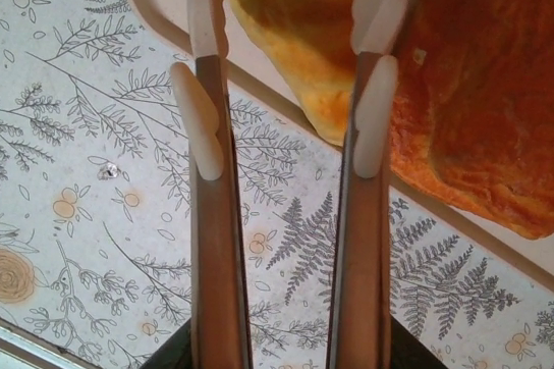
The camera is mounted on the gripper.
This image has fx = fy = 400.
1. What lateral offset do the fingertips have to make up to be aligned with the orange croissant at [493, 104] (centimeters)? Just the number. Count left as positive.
-8.7
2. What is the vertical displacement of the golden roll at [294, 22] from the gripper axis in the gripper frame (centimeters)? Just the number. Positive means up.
+6.5
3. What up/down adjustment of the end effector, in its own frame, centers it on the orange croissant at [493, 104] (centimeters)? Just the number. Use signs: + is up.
+3.3
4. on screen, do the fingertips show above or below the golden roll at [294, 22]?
below
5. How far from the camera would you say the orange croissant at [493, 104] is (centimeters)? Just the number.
16.4
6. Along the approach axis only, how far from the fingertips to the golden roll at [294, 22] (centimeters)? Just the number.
7.5
